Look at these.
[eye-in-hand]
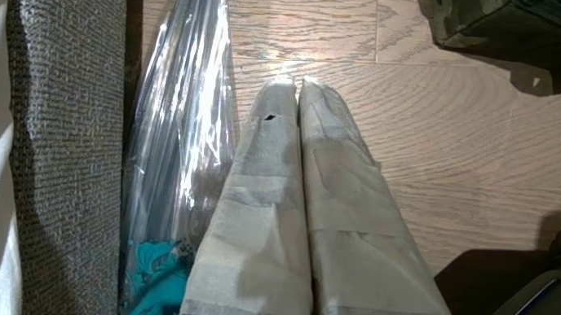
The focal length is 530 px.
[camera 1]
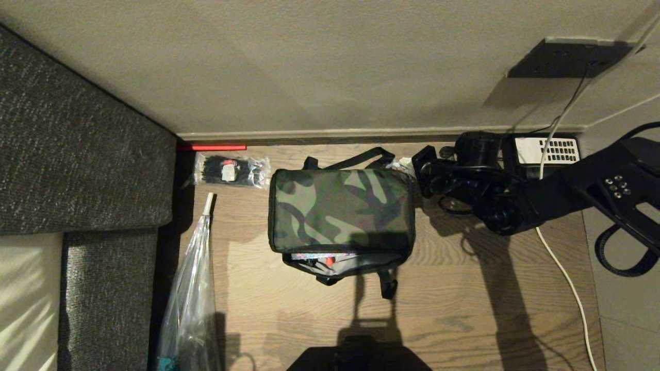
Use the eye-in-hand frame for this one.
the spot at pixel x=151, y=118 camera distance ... 0.540 m.
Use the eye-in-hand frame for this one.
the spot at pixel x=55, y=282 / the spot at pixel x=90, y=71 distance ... 0.146 m.
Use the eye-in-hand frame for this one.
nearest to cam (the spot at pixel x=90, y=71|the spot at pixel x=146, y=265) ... The spot at pixel x=90, y=71.
